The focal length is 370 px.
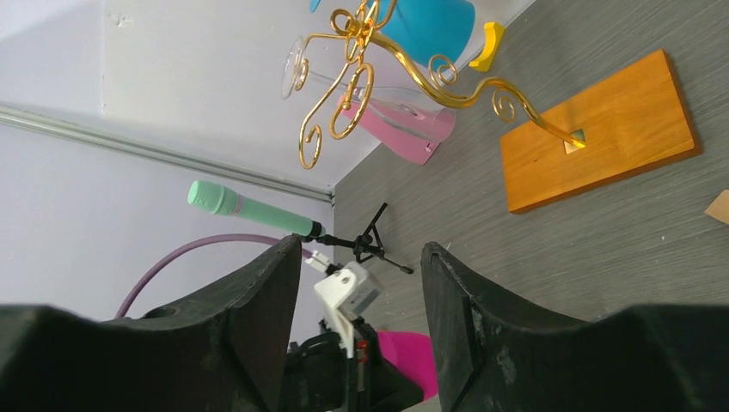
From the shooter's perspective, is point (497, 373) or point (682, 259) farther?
point (682, 259)

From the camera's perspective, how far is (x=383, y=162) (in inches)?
34.48

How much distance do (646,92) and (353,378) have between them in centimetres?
41.3

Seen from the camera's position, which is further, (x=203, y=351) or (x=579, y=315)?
(x=579, y=315)

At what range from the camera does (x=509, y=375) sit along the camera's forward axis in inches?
2.29

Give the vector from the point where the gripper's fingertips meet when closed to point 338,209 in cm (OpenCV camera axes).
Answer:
(-7.6, -1.1, 89.5)

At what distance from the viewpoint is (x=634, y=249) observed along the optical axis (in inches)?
15.09

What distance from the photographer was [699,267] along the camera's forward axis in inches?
13.15

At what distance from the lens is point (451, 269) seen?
0.109m

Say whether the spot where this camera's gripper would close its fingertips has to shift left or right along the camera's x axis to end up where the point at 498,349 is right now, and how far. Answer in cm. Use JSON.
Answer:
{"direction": "right", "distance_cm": 2.5}

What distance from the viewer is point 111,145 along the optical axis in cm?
86.7

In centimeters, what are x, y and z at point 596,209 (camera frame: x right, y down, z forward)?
(26.5, 0.3, 42.5)

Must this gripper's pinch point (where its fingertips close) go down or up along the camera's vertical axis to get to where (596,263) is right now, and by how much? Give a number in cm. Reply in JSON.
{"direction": "down", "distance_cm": 4.7}

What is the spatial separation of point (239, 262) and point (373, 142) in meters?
0.454

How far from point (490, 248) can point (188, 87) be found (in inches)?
25.96

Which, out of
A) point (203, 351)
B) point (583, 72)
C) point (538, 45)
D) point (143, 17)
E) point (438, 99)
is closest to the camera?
point (203, 351)

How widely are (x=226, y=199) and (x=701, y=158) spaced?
55.6cm

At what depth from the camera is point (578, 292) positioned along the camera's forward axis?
0.422 metres

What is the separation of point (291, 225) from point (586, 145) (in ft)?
1.431

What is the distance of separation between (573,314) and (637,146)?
196 millimetres

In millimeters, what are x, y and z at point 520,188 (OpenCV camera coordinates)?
(207, -25, 499)

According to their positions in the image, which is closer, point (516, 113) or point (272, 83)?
point (516, 113)

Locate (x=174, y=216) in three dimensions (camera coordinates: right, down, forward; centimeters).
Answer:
(-46.5, 2.4, 89.6)

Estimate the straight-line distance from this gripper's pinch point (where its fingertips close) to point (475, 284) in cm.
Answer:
6.1

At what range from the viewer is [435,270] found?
11.5 cm

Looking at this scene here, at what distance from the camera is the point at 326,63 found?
715 millimetres

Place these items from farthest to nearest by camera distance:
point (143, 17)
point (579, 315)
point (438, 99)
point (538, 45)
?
point (143, 17) > point (538, 45) > point (579, 315) > point (438, 99)
